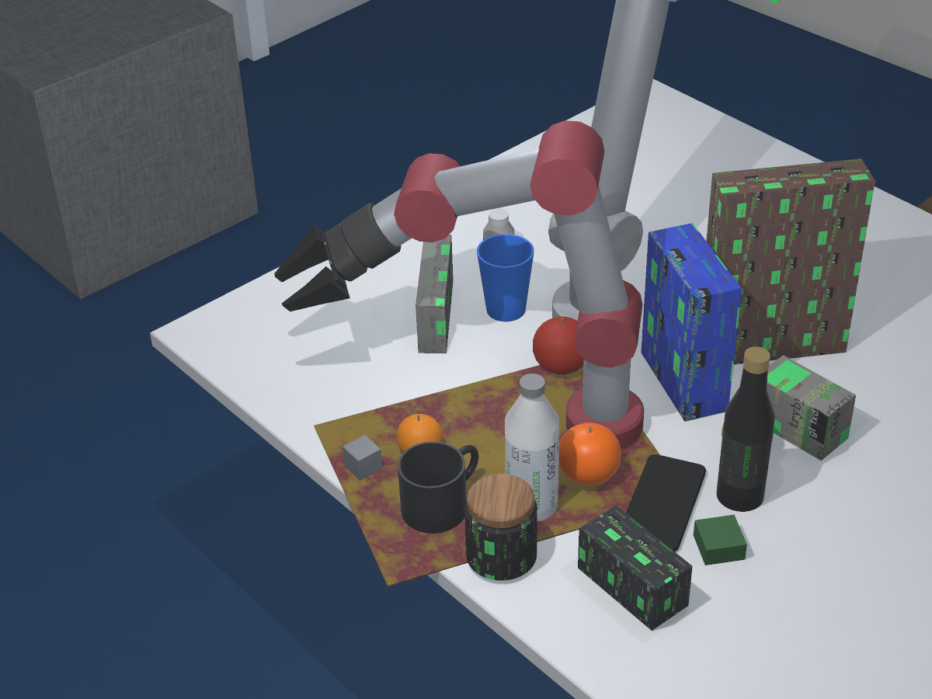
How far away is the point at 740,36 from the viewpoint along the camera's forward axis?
478.4cm

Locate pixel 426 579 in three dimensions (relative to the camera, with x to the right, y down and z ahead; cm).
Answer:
(-7.9, 45.7, 309.8)

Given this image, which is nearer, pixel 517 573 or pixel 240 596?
pixel 517 573

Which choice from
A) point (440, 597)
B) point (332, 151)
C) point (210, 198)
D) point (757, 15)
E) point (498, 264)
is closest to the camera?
point (498, 264)

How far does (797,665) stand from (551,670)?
0.915 feet

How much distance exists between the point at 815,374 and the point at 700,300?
20.1 cm

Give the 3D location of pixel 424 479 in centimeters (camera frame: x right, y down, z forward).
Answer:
(-5.3, 16.6, 199.0)

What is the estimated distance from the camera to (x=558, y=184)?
1.803 meters

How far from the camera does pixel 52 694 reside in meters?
2.899

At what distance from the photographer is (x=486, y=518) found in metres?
1.814

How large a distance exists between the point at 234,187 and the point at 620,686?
250.3cm

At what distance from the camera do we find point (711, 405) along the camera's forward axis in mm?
2087

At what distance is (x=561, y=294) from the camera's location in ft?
7.403

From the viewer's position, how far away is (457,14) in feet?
16.215

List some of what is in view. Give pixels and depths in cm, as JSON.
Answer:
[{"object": "box", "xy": [690, 321], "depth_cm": 199.3}]

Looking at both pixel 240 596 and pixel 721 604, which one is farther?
pixel 240 596

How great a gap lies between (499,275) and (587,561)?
50.1 centimetres

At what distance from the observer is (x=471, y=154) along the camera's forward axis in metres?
4.305
